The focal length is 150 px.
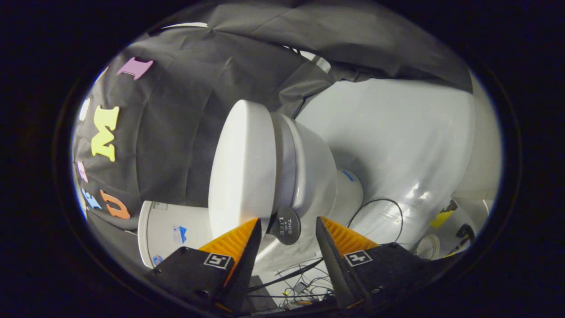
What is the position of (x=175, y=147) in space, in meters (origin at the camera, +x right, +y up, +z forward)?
(-0.703, 0.089, 0.750)

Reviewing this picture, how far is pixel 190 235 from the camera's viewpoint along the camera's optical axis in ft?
1.15

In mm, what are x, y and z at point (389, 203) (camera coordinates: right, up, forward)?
(365, -174, 372)

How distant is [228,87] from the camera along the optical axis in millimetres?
765

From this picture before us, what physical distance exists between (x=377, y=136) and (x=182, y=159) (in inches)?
43.85

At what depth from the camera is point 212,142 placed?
2.959 ft

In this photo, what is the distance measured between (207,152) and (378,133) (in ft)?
3.31

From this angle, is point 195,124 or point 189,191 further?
point 189,191

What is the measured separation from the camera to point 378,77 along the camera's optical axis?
0.48 metres

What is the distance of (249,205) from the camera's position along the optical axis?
0.481 feet

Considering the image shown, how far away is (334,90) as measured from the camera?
76.8cm

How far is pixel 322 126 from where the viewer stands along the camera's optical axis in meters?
0.78

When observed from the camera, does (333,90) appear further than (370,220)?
Yes

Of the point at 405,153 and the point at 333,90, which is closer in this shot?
the point at 405,153

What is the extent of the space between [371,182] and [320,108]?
61.2 cm

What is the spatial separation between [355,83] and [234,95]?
743 millimetres

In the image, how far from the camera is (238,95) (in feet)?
2.69

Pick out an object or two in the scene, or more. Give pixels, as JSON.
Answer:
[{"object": "seat", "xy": [284, 164]}]
